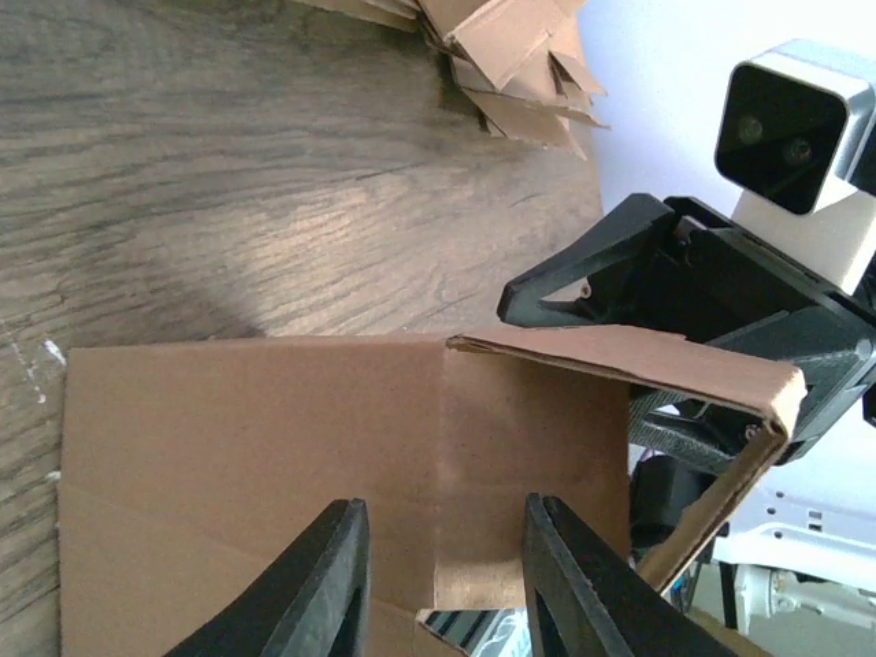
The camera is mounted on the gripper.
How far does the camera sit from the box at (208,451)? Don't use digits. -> Six inches.
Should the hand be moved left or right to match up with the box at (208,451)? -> Left.
